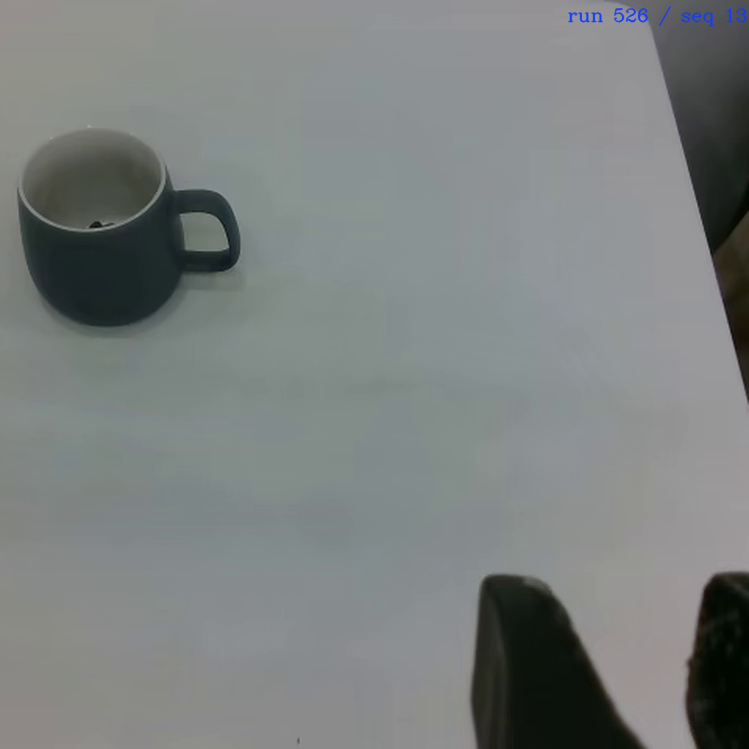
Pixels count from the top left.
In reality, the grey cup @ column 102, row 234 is 0.096 meters wide.
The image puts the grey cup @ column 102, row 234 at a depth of 0.488 meters.
